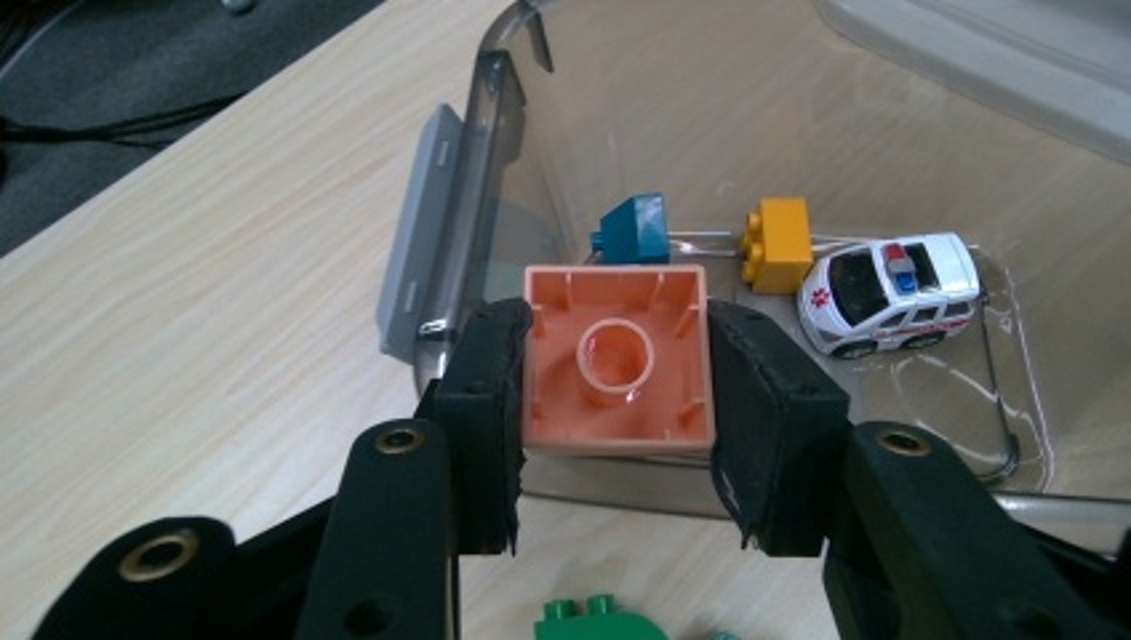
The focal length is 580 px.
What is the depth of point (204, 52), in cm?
135.6
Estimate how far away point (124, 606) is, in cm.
5.0
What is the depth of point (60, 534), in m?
0.268
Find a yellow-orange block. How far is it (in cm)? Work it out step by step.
Location: (777, 244)
Edge pixels: (777, 198), (777, 294)
Apparent span = 294 - 198 = 96 px
Real span ≈ 4.3 cm
Depth = focal length × real span / apparent span = 580 × 4.3 / 96 = 26.0 cm
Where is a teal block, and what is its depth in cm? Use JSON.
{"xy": [636, 230], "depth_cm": 25.4}
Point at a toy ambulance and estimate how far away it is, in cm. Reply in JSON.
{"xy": [892, 292], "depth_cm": 22.3}
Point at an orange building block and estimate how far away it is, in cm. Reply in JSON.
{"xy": [614, 358], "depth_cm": 11.3}
